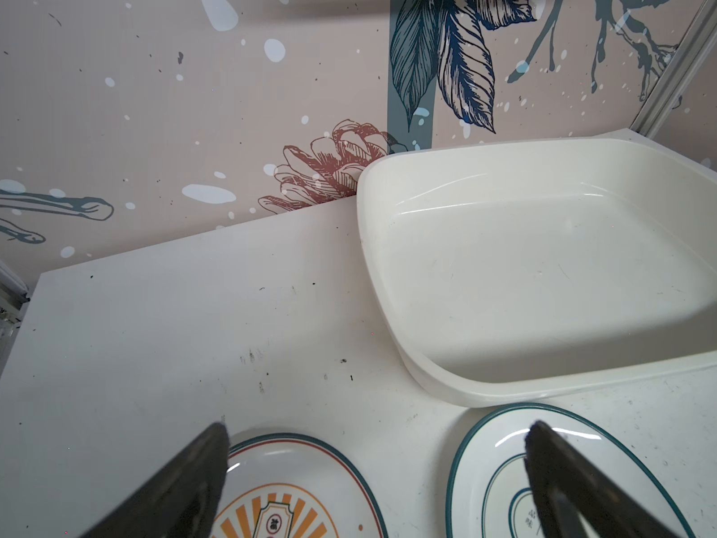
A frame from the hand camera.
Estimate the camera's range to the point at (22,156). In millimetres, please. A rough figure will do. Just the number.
342
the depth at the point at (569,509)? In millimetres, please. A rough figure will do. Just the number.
75
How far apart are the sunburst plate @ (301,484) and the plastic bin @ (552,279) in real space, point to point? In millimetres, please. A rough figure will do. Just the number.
352
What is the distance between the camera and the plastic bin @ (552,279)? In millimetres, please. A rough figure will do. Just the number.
373
